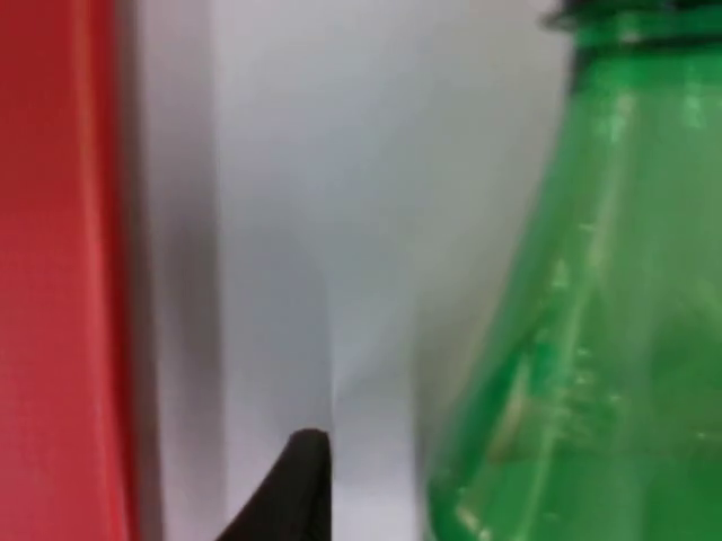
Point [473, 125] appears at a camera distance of 4.4 inches.
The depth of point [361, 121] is 4.4 inches.
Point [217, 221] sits 4.7 inches from the camera.
